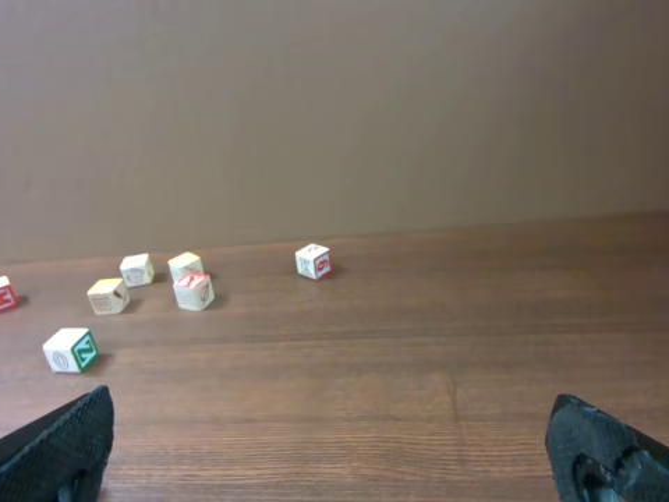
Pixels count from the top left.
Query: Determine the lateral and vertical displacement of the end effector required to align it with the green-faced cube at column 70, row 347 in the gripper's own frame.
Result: Left: 237 millimeters, then down: 179 millimeters.
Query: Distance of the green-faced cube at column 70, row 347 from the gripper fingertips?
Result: 395 millimeters.
